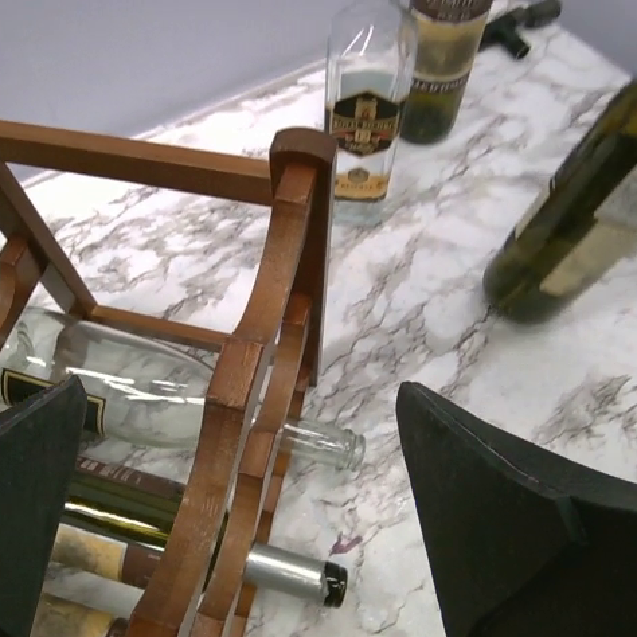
the wine rack at pixel (293, 226) distance from lens: 234 millimeters
